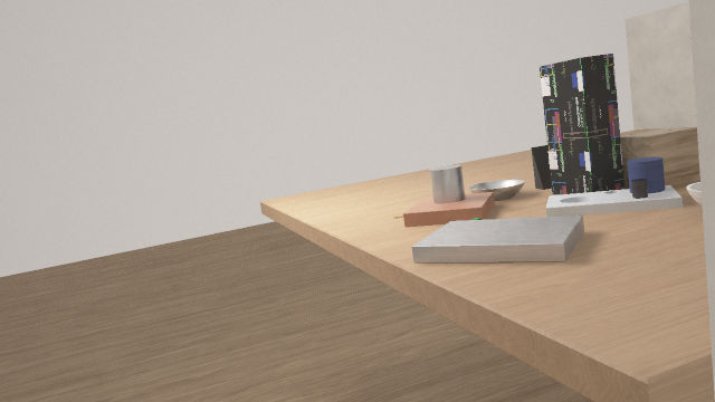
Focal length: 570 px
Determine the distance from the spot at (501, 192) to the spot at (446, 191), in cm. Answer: ~9.5 cm
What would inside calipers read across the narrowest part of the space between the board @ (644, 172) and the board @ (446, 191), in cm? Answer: ~7.4 cm
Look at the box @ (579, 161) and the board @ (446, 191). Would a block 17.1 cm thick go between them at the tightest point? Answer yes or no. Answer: no
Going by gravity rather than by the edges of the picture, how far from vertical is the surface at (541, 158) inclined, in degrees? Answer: ~20 deg
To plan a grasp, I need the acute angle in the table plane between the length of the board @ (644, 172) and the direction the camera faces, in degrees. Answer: ~68 deg
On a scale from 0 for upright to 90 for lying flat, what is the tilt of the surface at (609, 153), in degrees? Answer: ~0 deg
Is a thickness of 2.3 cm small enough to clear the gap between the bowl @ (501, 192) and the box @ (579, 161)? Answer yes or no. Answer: yes
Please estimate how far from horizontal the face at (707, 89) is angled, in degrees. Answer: ~90 deg
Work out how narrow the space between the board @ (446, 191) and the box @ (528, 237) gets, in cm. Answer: ~6.5 cm
